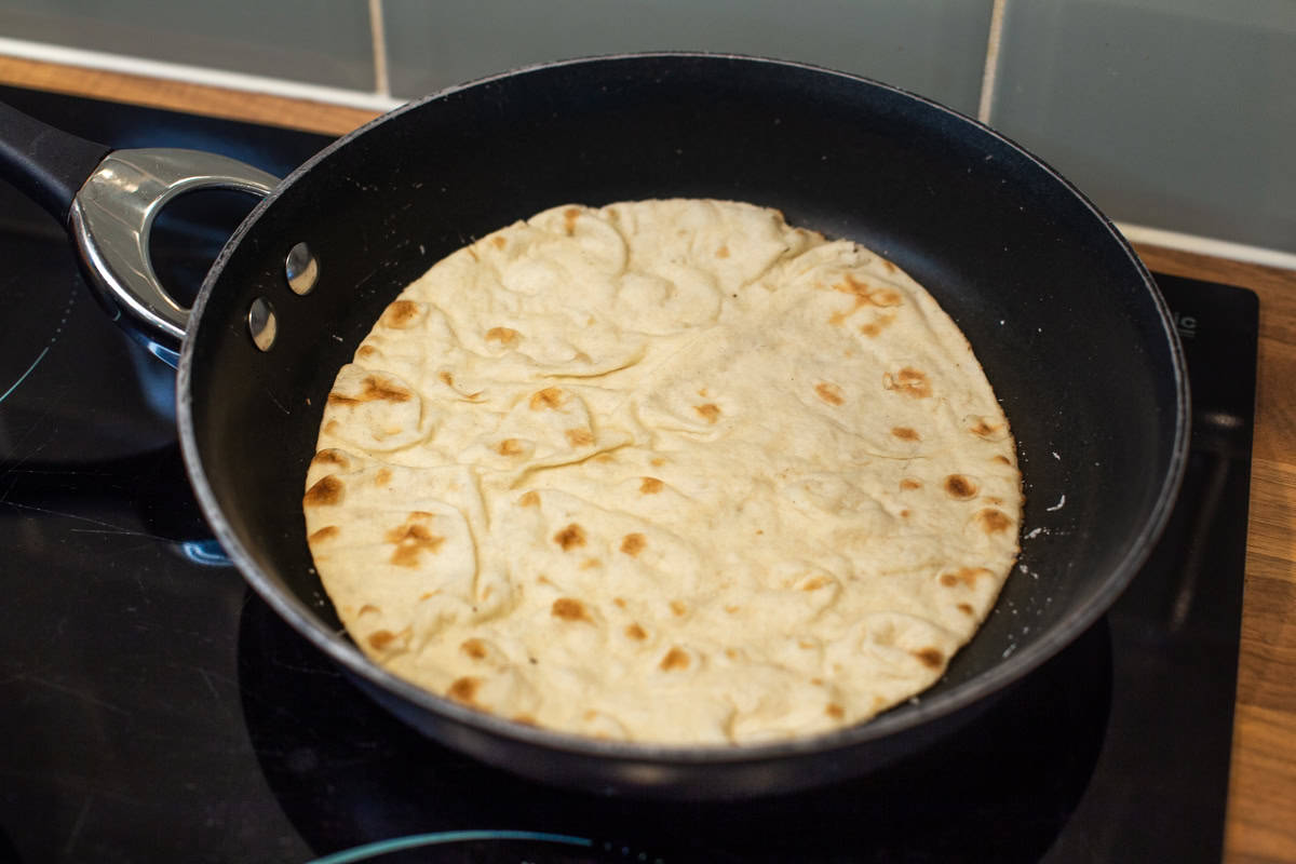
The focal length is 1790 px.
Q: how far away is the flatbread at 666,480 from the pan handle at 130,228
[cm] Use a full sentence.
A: The estimated distance from the flatbread at 666,480 to the pan handle at 130,228 is 17.5 cm.
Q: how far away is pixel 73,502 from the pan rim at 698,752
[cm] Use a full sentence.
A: The estimated distance from pixel 73,502 to the pan rim at 698,752 is 23.1 cm.
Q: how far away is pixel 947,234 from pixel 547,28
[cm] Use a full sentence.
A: The estimated distance from pixel 947,234 to pixel 547,28 is 16.5 cm.
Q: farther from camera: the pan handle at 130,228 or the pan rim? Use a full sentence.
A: When the pan handle at 130,228 and the pan rim are compared by camera distance, the farther is the pan handle.
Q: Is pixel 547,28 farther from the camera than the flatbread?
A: yes
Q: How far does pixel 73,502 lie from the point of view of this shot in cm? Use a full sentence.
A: The camera sees pixel 73,502 at a depth of 54.4 cm.
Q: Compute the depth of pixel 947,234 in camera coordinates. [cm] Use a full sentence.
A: Pixel 947,234 lies at roughly 59.3 cm from the camera.
